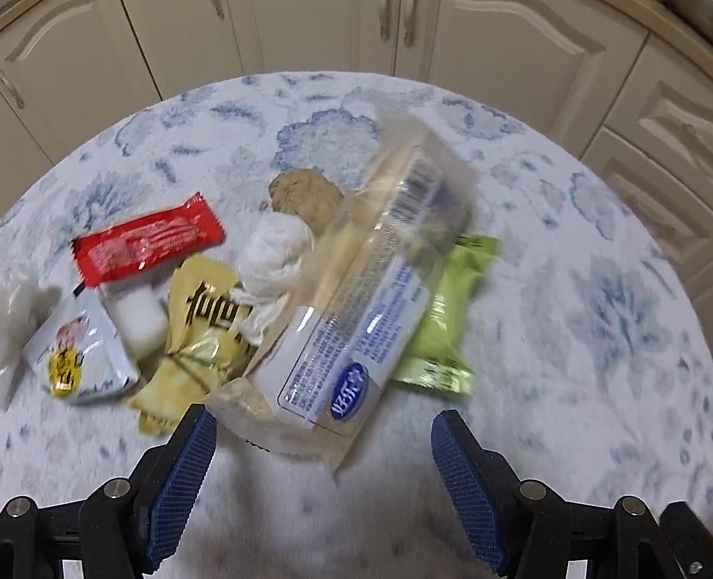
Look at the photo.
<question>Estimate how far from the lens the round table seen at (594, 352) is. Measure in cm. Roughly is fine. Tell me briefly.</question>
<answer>About 16 centimetres from the camera.</answer>
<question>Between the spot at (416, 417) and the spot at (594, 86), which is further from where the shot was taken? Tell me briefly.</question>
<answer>The spot at (594, 86) sits farther back.</answer>
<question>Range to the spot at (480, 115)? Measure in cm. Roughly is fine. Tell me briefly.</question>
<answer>23 centimetres or so.</answer>
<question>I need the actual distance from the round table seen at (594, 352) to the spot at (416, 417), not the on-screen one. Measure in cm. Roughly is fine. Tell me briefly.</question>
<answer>Somewhere around 10 centimetres.</answer>
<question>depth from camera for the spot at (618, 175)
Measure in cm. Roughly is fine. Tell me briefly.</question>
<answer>57 centimetres or so.</answer>
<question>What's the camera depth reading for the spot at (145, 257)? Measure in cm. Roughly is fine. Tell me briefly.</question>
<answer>Estimated at 15 centimetres.</answer>
